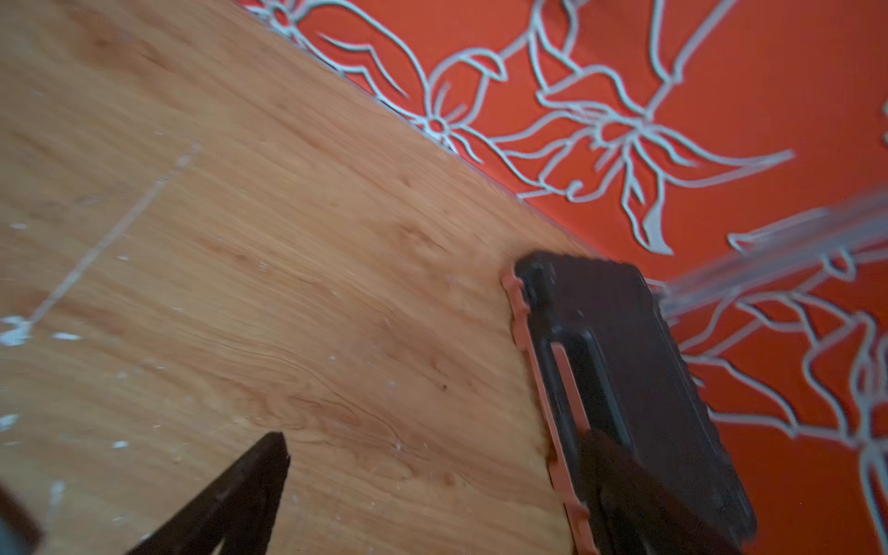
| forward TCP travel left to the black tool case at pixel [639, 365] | 19 centimetres. |
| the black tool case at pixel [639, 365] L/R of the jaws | Right. |
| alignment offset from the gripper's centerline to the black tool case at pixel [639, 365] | Right: 21 centimetres, down: 14 centimetres. |
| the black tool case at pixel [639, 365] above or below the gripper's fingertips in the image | Above. |
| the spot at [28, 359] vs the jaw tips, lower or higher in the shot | Higher. |
